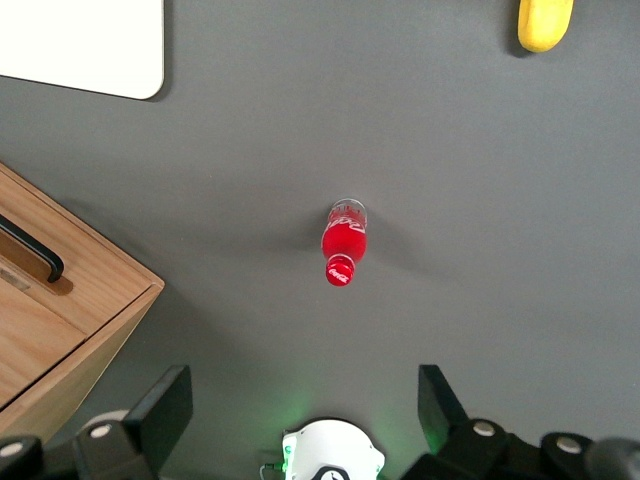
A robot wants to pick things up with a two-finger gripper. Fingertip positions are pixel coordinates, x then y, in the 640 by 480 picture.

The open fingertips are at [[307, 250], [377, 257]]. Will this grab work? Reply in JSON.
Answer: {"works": true}

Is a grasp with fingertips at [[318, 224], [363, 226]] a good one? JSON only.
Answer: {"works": false, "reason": "misses"}

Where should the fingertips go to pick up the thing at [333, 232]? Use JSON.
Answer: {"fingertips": [[310, 252], [373, 258]]}

